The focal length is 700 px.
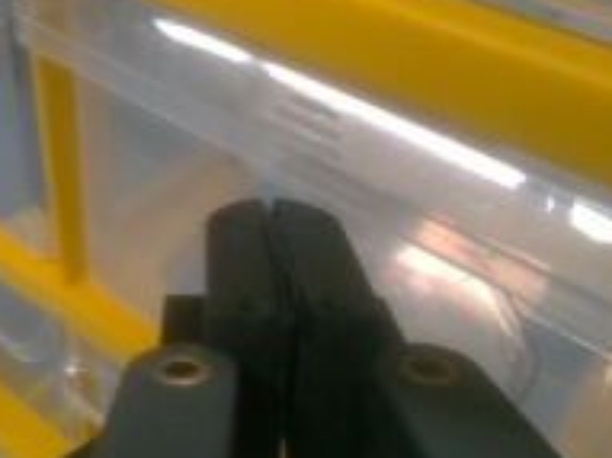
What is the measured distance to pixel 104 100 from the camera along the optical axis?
12.7 centimetres

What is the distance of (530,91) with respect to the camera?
0.075 m

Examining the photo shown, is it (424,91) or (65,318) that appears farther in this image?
(65,318)

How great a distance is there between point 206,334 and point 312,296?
0.043 ft

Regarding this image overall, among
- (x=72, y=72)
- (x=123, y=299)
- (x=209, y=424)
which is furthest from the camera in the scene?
(x=123, y=299)

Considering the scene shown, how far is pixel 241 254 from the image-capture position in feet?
0.299

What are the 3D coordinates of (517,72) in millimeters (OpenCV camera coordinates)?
(21, -16, 75)

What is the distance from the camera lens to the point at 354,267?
8.9cm

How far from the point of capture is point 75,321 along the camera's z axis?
0.163 m

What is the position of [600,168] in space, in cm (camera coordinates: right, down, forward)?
(2.9, -0.6, 7.5)

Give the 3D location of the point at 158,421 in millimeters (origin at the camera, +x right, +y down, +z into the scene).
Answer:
(-14, 18, 64)

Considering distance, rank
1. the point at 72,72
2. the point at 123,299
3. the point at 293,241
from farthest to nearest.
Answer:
1. the point at 123,299
2. the point at 72,72
3. the point at 293,241

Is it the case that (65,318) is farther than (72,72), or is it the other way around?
(65,318)

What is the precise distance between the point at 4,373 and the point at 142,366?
0.190m

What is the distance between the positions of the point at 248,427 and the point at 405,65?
4.5cm

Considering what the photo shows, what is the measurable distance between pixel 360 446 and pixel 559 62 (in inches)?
1.82

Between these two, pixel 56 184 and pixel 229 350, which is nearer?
pixel 229 350

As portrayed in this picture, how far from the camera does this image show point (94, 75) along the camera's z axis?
4.36 inches

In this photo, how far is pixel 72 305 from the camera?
16.1cm

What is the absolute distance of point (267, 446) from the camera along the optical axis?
0.082 m

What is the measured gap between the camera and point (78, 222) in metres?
0.149

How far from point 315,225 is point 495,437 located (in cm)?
3.8

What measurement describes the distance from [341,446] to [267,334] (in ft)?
0.051
